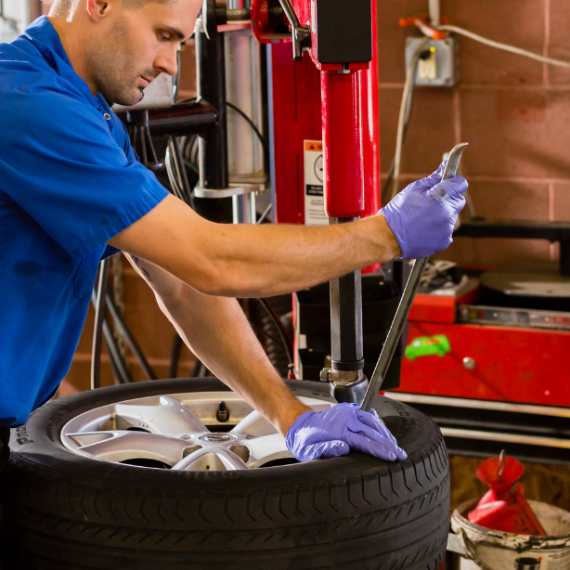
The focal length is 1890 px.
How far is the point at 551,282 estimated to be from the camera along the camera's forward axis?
442 cm

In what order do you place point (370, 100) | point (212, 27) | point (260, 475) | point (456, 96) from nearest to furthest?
point (260, 475) < point (370, 100) < point (212, 27) < point (456, 96)

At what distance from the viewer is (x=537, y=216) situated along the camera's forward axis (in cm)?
516

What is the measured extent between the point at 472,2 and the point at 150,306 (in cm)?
149

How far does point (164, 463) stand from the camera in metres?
3.00

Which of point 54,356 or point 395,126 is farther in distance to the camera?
point 395,126

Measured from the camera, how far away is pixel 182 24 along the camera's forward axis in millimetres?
2516

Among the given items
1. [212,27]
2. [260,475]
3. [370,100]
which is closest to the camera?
[260,475]

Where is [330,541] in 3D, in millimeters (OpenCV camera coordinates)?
(55, 312, 2294)

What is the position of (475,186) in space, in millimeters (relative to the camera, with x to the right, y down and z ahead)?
(532, -275, 5258)

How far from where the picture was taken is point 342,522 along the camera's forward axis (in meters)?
2.31

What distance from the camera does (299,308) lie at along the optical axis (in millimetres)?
3527

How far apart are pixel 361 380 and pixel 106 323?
3034mm

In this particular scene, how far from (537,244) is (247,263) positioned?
2.85 meters

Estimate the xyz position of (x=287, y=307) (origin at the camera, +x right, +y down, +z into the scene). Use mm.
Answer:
(6, 59, 4927)

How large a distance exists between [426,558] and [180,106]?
1240 millimetres

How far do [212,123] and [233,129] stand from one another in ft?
0.66

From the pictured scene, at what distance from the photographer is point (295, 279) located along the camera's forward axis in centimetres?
243

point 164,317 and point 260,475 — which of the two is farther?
point 164,317

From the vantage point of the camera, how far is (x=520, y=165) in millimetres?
5143

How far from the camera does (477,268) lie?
16.3 feet

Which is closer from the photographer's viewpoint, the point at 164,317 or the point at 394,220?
the point at 394,220

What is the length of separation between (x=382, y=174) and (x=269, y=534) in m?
3.23
